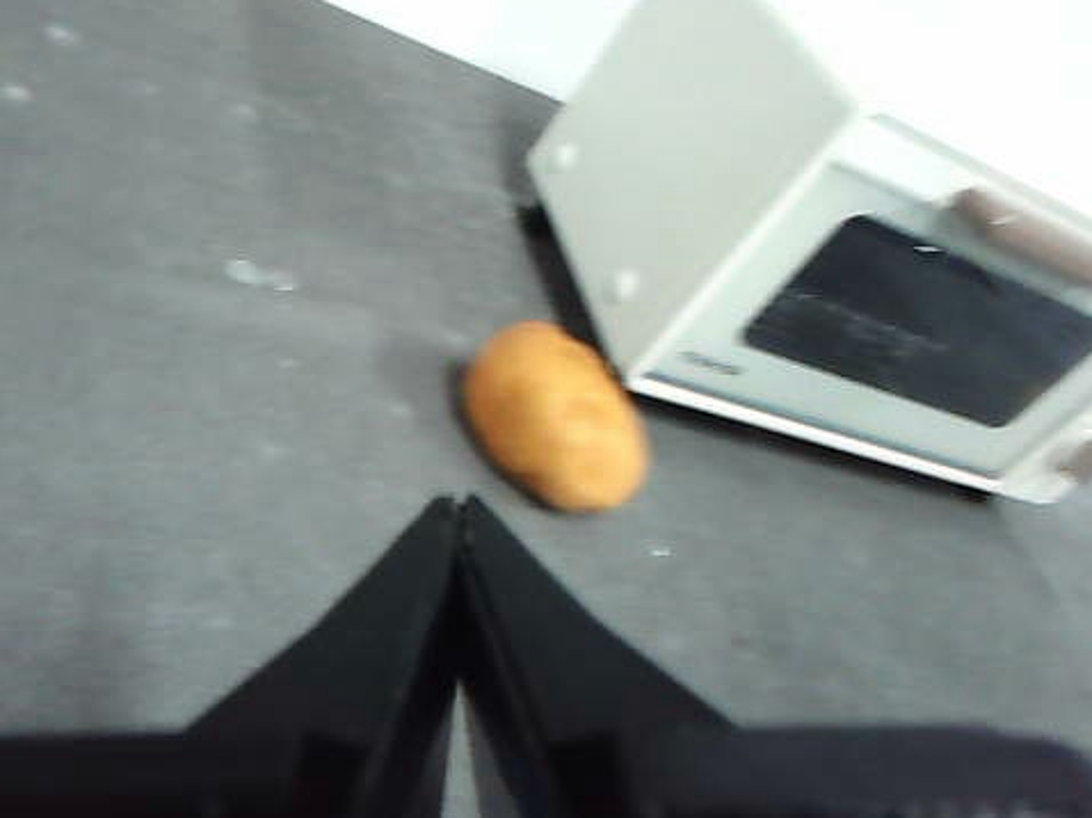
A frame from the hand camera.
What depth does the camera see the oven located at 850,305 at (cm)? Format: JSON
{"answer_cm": 51.0}
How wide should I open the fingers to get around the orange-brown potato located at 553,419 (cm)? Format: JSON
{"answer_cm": 6.7}
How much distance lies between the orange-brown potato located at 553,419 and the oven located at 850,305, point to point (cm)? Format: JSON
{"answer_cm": 17.6}
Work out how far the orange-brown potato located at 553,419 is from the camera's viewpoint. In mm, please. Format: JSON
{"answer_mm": 438}
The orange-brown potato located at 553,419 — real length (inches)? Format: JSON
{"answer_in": 3.7}
